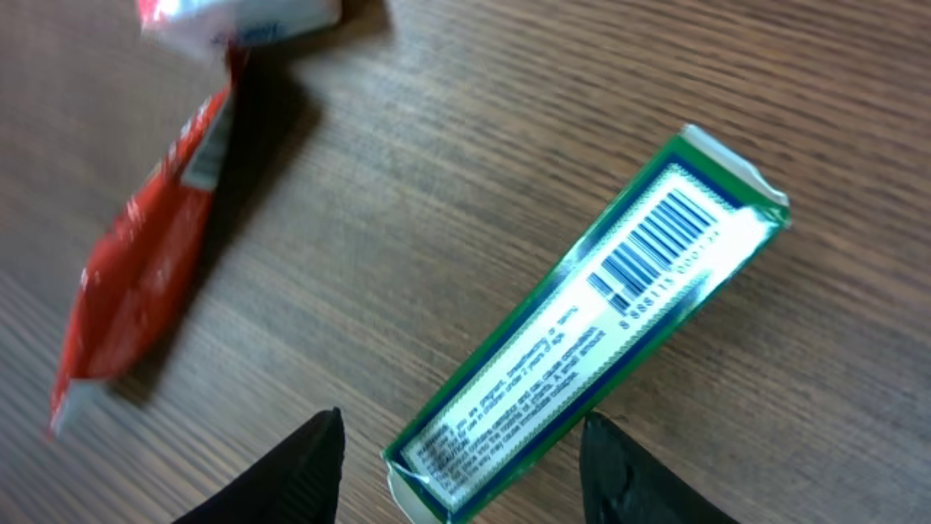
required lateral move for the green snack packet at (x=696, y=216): right
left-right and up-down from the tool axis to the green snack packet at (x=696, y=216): right by 0.041 m, up by 0.044 m
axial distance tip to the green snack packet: 0.006 m
